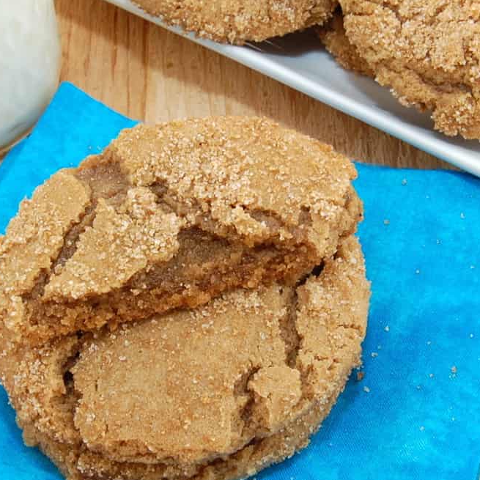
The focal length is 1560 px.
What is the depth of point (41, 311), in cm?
33.9
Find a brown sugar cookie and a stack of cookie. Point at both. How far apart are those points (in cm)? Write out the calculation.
Brown sugar cookie: pixel (192, 385), depth ≈ 33.4 cm
Stack of cookie: pixel (179, 306), depth ≈ 34.4 cm
Gap in the image plane ≈ 1.6 cm
Depth gap = 34.4 − 33.4 = 1.0 cm
Straight-line distance = √(gap in the image plane² + depth gap²) = √(1.6² + 1.0²) = 1.9 cm
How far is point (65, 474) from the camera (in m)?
0.345
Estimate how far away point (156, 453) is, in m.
0.331
